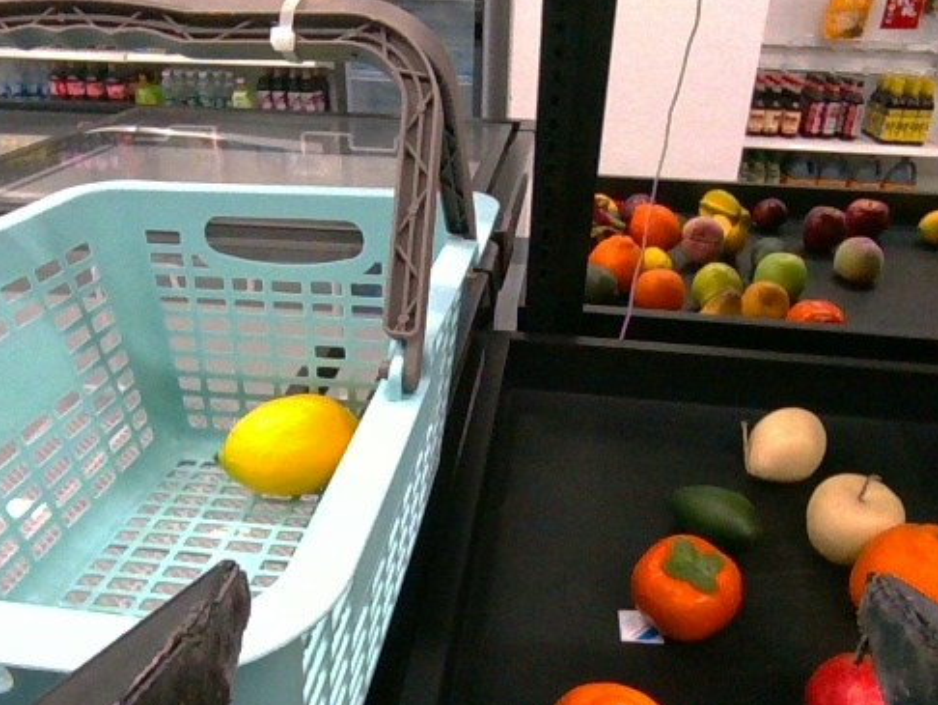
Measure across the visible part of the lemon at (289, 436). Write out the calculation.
Actual size ≈ 7.2 cm
Endpoints: (261, 493), (311, 392)
Apparent size = √((311 − 261)² + (493 − 392)²) = 113 px
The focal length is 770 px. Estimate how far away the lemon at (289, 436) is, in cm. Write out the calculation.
Depth = focal length × actual size ÷ apparent size = 770 × 7.2 ÷ 113 = 49.1 cm
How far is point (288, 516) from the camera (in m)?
0.502
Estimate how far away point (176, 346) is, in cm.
54.4
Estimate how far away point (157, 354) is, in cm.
54.2
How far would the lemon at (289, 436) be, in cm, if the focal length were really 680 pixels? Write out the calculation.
Depth = focal length × actual size ÷ apparent size = 680 × 7.2 ÷ 113 = 43.3 cm
